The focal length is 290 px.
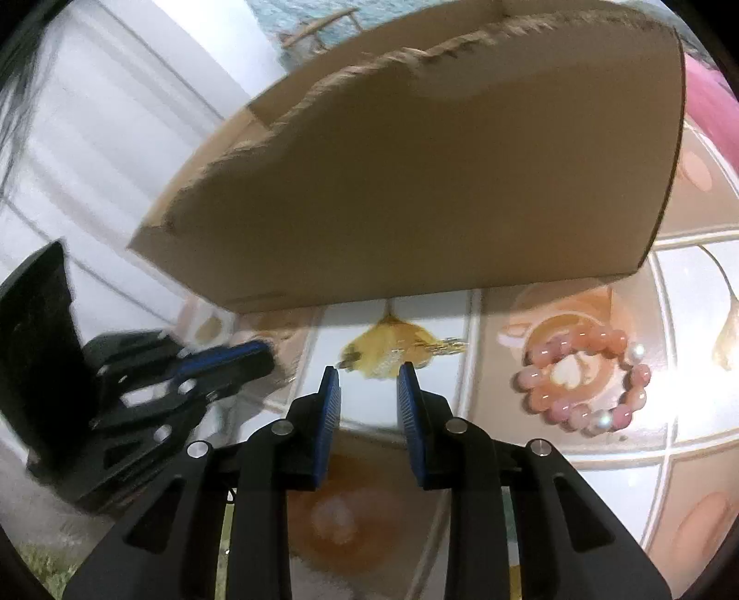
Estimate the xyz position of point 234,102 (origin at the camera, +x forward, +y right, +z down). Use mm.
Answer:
(1149, -722, -1120)

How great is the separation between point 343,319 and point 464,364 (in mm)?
77

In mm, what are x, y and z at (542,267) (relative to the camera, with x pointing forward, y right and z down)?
(114, 83, -18)

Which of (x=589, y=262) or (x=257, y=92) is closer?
(x=589, y=262)

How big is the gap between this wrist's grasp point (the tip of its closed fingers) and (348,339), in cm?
3.5

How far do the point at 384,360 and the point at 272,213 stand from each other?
86 mm

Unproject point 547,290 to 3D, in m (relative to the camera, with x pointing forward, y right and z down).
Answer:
(0.117, 0.087, -0.007)

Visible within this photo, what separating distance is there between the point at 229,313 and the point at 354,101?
22.4 cm

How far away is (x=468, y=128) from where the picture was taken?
0.068m

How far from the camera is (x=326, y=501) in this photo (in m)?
0.113

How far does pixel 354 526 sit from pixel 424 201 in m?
0.141

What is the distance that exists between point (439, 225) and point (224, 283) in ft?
0.504

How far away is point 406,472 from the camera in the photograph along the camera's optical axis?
4.16 inches

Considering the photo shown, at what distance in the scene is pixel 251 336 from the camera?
208 mm

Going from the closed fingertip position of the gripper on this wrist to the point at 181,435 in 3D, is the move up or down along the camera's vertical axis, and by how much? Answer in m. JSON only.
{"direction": "down", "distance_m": 0.026}

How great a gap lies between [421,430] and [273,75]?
75.74 inches

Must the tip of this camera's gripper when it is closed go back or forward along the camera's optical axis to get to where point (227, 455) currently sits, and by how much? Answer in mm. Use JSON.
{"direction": "back", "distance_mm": 62}

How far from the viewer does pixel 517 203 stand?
0.290 ft

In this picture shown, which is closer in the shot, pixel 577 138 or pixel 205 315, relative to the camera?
pixel 577 138

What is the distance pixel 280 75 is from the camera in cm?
127.6

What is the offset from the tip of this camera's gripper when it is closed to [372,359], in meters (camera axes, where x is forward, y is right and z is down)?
(0.010, 0.002, -0.010)

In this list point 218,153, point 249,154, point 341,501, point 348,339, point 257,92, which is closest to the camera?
point 249,154

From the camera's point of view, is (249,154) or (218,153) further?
(218,153)

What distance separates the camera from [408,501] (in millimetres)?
98

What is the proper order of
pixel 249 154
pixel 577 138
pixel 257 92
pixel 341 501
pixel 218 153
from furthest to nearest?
pixel 257 92
pixel 218 153
pixel 341 501
pixel 249 154
pixel 577 138

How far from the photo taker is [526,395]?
10.0 cm

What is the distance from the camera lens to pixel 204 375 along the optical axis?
0.132m
